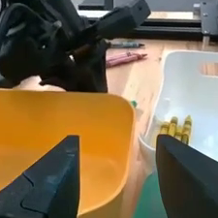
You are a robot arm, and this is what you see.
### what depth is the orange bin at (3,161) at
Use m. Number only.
0.346

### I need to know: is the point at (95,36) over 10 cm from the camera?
Yep.

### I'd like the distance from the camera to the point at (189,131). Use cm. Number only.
38.0

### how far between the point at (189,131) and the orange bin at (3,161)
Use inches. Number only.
8.6

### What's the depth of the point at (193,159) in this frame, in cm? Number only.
8.7

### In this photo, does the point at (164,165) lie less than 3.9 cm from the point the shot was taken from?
Nope.

